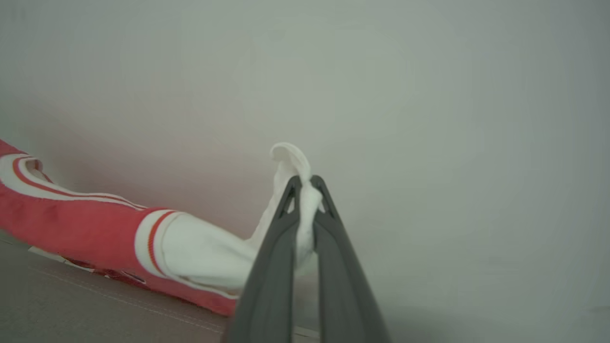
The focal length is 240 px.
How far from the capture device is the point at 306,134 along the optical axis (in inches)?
10.07

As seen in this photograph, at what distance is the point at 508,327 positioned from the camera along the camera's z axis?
0.359 meters

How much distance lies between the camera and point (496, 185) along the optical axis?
0.229 meters

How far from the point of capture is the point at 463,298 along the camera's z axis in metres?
0.331

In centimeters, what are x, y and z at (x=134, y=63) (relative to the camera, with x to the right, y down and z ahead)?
(-19.0, -12.1, 25.4)

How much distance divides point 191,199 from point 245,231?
7.9 cm

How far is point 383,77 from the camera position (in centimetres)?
21.9

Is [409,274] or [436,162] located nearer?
[436,162]

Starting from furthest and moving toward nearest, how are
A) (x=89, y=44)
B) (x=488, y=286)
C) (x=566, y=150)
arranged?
(x=488, y=286) > (x=89, y=44) > (x=566, y=150)

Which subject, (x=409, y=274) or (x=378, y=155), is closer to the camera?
(x=378, y=155)

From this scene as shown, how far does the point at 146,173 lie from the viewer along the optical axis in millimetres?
296

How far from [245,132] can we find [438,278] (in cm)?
31.3

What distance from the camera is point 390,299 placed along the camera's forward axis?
35.3 centimetres

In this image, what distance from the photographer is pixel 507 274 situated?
0.959 feet

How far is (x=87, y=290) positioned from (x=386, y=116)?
41.8 centimetres

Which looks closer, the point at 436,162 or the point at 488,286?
the point at 436,162

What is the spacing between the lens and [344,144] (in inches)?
9.83

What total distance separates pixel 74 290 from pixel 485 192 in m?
0.494

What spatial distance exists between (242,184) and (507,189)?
0.279 m

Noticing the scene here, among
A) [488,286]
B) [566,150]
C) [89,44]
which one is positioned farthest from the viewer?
[488,286]

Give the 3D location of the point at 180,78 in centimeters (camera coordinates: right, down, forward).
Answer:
(-13.8, -10.2, 25.5)

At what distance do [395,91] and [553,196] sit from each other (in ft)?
0.633

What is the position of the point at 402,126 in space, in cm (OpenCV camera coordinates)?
(9.7, -4.5, 23.4)
